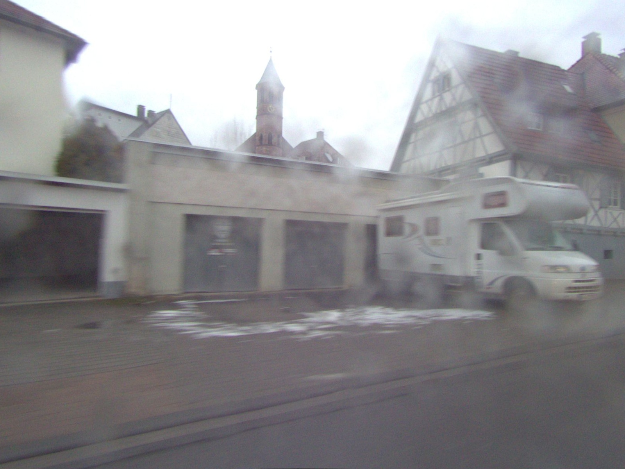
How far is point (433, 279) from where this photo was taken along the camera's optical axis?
1046cm

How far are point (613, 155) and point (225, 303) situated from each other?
18.0 m

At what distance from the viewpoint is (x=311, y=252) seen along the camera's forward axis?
12720 mm

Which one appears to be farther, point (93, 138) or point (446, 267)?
point (93, 138)

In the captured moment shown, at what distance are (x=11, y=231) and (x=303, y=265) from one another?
990 centimetres

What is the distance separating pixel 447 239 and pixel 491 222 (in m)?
1.29

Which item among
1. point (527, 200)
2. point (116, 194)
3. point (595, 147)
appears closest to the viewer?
point (527, 200)

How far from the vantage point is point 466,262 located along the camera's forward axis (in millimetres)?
9528

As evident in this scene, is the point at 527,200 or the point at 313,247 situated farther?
the point at 313,247

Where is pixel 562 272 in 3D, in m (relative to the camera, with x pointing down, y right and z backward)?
(0.74, 5.11, -7.96)

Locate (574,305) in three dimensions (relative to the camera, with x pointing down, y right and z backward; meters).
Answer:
(1.50, 5.77, -8.57)

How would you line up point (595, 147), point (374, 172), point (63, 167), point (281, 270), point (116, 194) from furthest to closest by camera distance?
point (595, 147) > point (63, 167) > point (374, 172) > point (281, 270) > point (116, 194)

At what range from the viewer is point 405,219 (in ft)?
37.9

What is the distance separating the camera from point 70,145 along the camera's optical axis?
14961 millimetres

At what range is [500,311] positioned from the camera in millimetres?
7929

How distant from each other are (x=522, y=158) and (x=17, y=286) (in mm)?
17268

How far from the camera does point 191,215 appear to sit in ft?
35.8

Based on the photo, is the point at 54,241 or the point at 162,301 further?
the point at 54,241

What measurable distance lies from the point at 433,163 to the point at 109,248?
1479 centimetres

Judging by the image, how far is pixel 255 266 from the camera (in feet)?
38.5

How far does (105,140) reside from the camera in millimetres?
15835

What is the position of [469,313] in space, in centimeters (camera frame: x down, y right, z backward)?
(149, 309, -762)

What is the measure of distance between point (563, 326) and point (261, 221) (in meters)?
7.94
